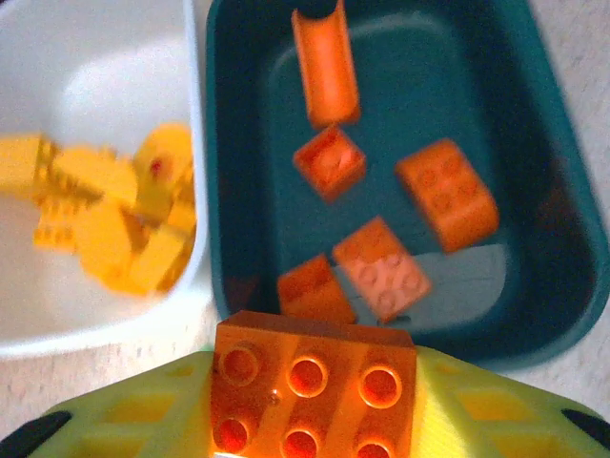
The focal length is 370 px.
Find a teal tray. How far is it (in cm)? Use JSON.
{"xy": [239, 143], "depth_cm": 21.8}
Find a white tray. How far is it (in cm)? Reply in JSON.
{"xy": [106, 77], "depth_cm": 29.5}
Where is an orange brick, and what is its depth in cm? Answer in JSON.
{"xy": [315, 377], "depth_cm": 8.1}
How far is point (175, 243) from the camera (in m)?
0.20
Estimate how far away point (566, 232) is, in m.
0.16
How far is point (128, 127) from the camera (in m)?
0.28
